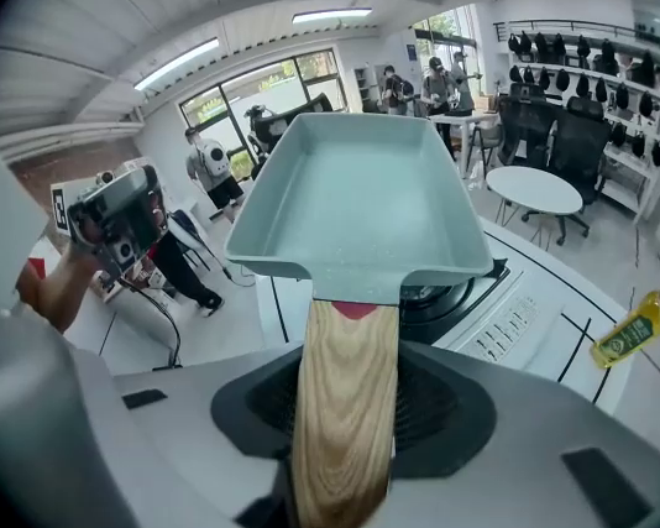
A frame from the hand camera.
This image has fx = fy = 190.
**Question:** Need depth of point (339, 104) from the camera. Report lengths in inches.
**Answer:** Around 138.3in.

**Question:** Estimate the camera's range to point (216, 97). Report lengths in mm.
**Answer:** Around 2680mm.

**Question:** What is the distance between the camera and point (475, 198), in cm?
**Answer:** Around 159.0cm.

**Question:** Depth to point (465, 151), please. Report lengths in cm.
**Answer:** Around 163.6cm.

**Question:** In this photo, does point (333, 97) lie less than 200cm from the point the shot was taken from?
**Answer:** No.

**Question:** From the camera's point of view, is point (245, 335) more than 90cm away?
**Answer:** Yes.

